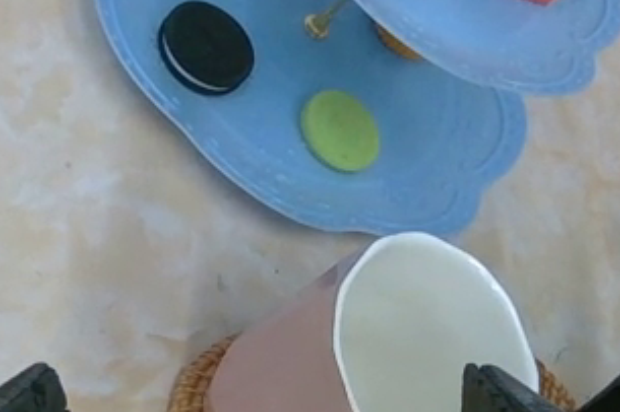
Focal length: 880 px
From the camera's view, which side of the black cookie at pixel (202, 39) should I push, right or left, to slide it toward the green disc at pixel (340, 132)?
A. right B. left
B
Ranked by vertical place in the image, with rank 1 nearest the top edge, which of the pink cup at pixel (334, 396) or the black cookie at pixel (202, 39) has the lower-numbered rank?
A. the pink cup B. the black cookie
B
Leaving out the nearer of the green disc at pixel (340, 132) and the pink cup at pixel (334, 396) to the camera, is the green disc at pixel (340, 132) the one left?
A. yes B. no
A
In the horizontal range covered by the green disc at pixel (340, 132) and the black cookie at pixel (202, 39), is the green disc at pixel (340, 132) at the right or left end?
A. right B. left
A
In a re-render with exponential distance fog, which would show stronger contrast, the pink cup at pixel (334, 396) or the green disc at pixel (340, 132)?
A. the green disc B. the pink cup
B
